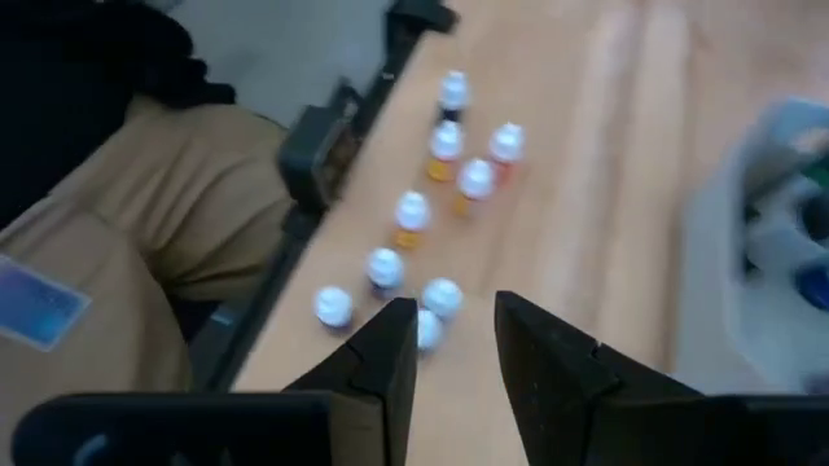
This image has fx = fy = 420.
**Question:** Does the direction the gripper faces take it within 1 cm of the small white-capped bottle at column 447, row 136? Answer yes or no.
**Answer:** no

**Question:** remaining TCP advance to the small white-capped bottle at column 447, row 136? Answer in a sentence.
**Answer:** Only counting the approach direction, the small white-capped bottle at column 447, row 136 is forward of the fingertip plane by 16.9 cm.

